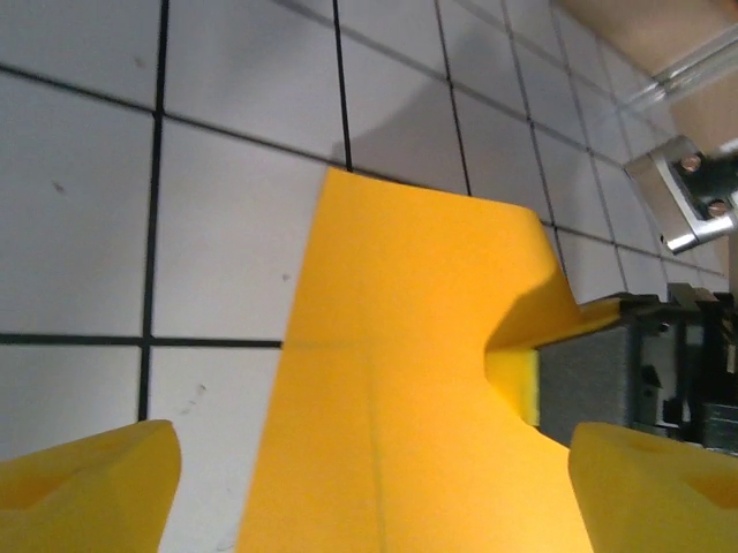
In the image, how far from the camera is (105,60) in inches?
7.48

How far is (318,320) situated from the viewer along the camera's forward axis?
0.214 meters

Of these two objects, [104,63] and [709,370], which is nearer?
[709,370]

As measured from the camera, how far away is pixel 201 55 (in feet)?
0.717

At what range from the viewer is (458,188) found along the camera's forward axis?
0.308 meters

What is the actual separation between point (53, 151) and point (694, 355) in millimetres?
245

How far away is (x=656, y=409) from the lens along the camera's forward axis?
0.546 ft

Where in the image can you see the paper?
(393, 346)

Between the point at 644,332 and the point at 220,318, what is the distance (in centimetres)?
16.4

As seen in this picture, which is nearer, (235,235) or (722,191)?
(722,191)

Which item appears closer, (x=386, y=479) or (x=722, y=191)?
(x=722, y=191)

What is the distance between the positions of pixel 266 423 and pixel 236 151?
0.124 m

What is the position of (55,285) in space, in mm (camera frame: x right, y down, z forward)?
(-108, 2, 156)

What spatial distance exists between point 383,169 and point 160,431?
21.2 centimetres

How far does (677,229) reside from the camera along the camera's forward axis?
0.537 ft

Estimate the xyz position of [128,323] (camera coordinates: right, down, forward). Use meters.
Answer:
(-0.087, 0.016, 0.166)

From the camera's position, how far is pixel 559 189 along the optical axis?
0.393m

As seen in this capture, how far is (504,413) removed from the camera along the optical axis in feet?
0.765
